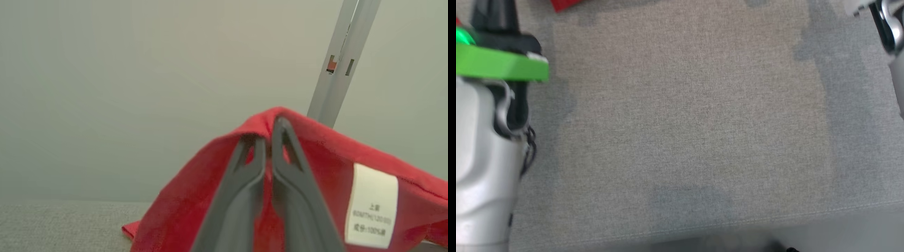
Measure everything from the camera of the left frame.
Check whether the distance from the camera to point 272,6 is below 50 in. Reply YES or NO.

YES

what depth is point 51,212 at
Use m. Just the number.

0.281

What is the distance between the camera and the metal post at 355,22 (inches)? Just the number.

21.7

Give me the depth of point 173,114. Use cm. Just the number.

56.3

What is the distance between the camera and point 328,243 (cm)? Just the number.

6.0

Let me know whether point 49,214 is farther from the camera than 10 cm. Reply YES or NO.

YES

